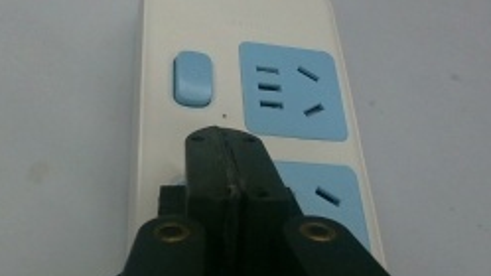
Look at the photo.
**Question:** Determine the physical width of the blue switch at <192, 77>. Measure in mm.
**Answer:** The blue switch at <192, 77> measures 11 millimetres across.

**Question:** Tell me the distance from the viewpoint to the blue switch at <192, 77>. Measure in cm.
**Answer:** In this image, the depth of the blue switch at <192, 77> is roughly 12.9 centimetres.

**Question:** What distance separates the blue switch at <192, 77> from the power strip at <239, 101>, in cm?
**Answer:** Measured in 3D, the distance from the blue switch at <192, 77> to the power strip at <239, 101> is 1.6 centimetres.

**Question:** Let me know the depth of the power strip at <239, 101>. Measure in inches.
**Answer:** The power strip at <239, 101> has a depth from the camera of 5.2 inches.

